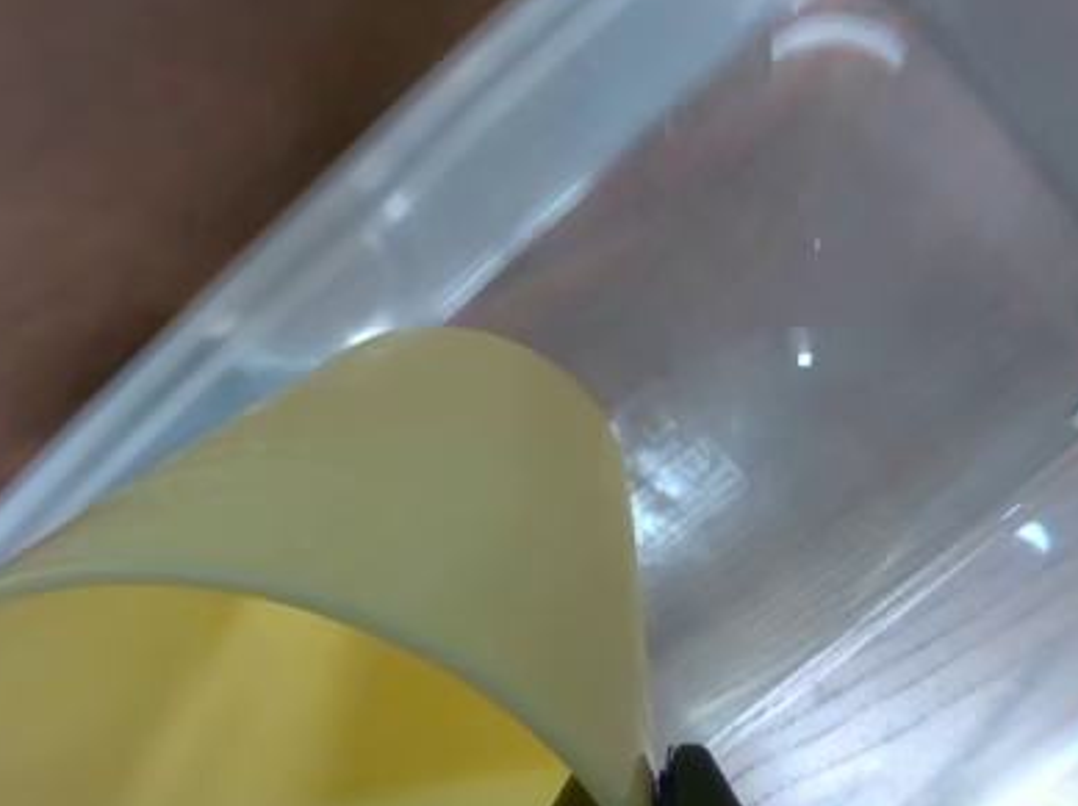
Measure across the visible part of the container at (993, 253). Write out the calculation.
Actual size ≈ 28.5 cm
Edge pixels: (434, 76), (1020, 788)
Size in pixels = sqrt((1020 - 434)^2 + (788 - 76)^2) = 922 px
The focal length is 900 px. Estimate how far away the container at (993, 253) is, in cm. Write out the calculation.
Depth = focal length * actual size / size in pixels = 900 * 28.5 / 922 = 27.8 cm
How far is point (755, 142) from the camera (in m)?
0.263
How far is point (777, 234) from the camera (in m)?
0.266
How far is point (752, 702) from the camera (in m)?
0.286
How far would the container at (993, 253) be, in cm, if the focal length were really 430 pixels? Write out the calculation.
Depth = focal length * actual size / size in pixels = 430 * 28.5 / 922 = 13.3 cm
